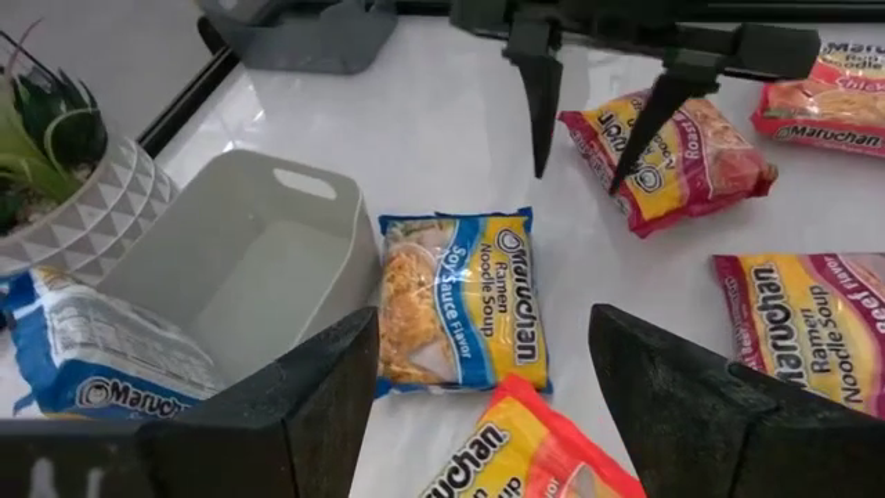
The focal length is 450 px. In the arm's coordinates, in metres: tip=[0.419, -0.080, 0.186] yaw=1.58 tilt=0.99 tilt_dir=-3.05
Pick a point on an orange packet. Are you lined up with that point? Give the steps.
Orange packet: at (533, 443)
Going straight down, the gripper lands at: (501, 465)
Error right in the image ≈ 0.017 m
Error up in the image ≈ 0.012 m
Image right, in the arm's axes = (cos(yaw), sin(yaw)) = (cos(1.58), sin(1.58)) = (-0.009, 1.000)
Image up, in the arm's axes = (-sin(yaw), cos(yaw)) = (-1.000, -0.009)
Move = error right × image right + error up × image up = 0.017 × (-0.009, 1.000) + 0.012 × (-1.000, -0.009) = (-0.012, 0.017) m
Goal = tip + move = (0.419, -0.080) + (-0.012, 0.017) = (0.407, -0.063) m
Distance to move = √((-0.012)² + 0.017²) = 0.021 m
Lined up (within 0.02 m)? 0.021 ≥ 0.02, so no
